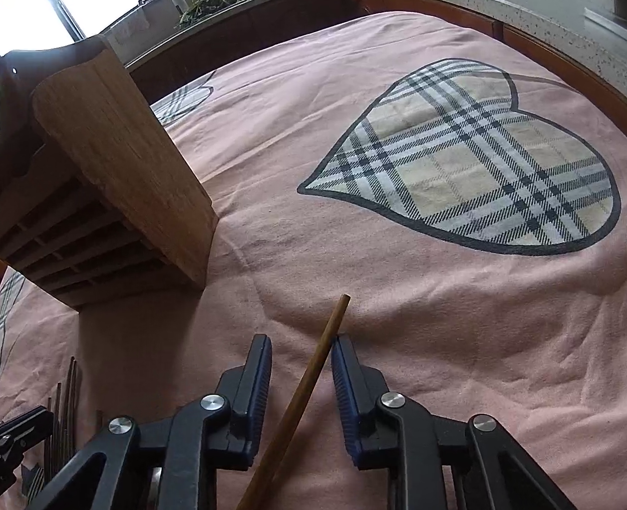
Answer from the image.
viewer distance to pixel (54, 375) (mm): 166
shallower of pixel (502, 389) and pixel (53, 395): pixel (502, 389)
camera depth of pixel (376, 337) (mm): 121
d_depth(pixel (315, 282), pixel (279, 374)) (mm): 22
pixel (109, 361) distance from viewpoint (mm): 157
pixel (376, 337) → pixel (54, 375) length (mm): 244
